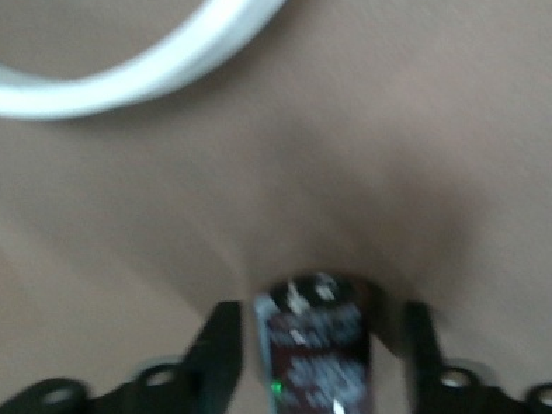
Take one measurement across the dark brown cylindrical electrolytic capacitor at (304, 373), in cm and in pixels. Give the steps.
True span ≈ 2.6 cm
Edge pixels: (268, 374), (369, 373)
Apparent span = √((369 - 268)² + (374 - 373)²) = 101 px
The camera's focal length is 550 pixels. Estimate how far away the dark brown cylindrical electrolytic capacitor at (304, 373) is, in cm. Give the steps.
Distance from the camera = focal length × true span / apparent span = 550 × 2.6 / 101 = 14.2 cm
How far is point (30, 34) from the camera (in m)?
0.160
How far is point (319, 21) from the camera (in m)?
0.145
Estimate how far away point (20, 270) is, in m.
0.178
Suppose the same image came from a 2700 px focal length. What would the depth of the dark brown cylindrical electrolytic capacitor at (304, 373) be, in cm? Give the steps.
Distance from the camera = focal length × true span / apparent span = 2700 × 2.6 / 101 = 69.5 cm
